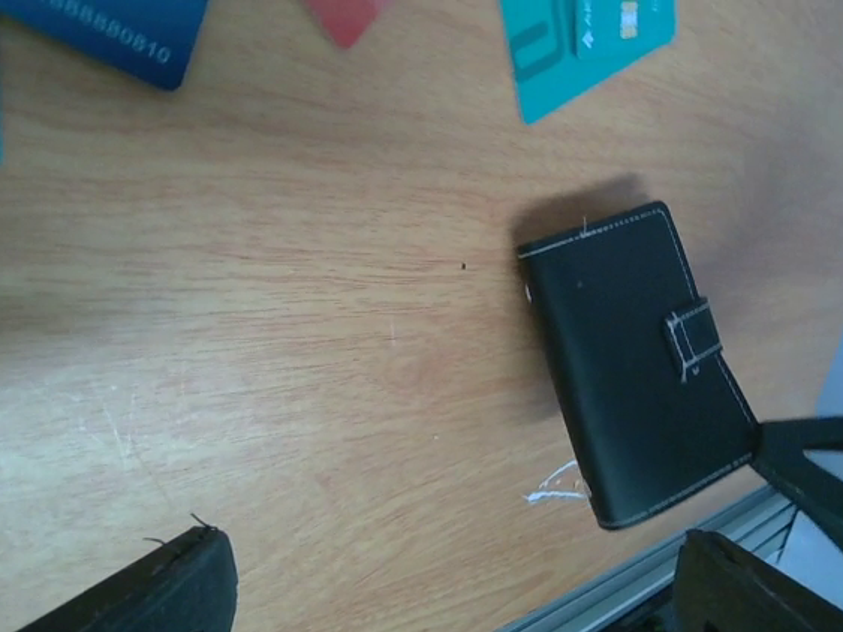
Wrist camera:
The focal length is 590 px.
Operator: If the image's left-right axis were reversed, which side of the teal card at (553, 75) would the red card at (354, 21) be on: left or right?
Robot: right
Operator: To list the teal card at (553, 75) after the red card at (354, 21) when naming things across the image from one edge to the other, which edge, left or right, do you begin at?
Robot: left
